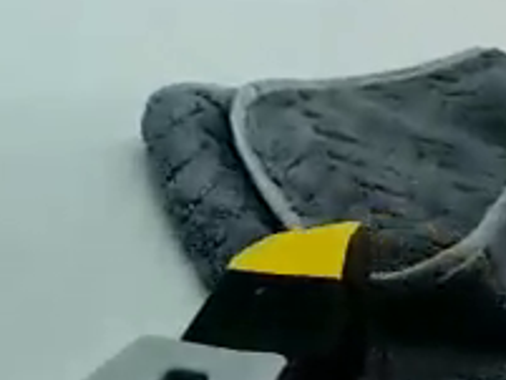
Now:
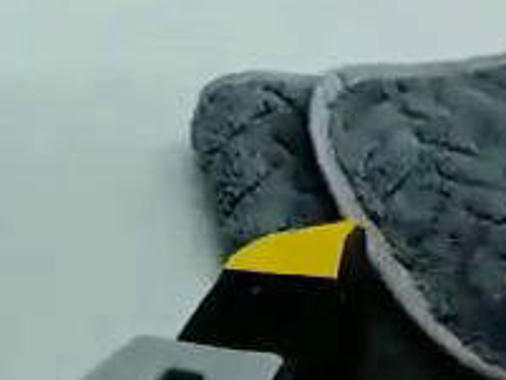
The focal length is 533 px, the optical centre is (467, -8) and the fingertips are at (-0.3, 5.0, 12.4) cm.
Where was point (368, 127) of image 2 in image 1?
[277, 124]
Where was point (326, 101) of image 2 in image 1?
[243, 105]
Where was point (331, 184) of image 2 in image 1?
[246, 162]
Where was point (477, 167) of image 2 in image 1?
[359, 150]
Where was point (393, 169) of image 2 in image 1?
[292, 151]
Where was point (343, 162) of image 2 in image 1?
[256, 148]
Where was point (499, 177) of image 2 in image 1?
[378, 158]
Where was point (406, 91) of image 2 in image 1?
[308, 99]
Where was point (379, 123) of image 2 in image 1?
[286, 122]
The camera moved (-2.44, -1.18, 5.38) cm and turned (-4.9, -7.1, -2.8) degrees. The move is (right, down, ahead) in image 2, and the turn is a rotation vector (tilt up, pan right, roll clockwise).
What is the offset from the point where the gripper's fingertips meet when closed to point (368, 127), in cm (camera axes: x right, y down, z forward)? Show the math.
In image 1: (277, 124)
Lens distortion: too large to triangulate
Depth by eye ~ 18.2 cm
Right of the camera ~ -3.5 cm
Down from the camera ~ 4.8 cm
Offset = (right, down, depth) - fingertips = (-3.5, 4.8, 18.2) - (-0.3, 5.0, 12.4) = (-3.2, -0.2, 5.8) cm
Between the fingers? no
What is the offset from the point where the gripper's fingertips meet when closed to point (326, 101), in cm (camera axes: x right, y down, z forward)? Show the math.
In image 1: (243, 105)
Lens distortion: too large to triangulate
Depth by eye ~ 18.4 cm
Right of the camera ~ -5.1 cm
Down from the camera ~ 3.9 cm
Offset = (right, down, depth) - fingertips = (-5.1, 3.9, 18.4) - (-0.3, 5.0, 12.4) = (-4.8, -1.1, 6.0) cm
Between the fingers? no
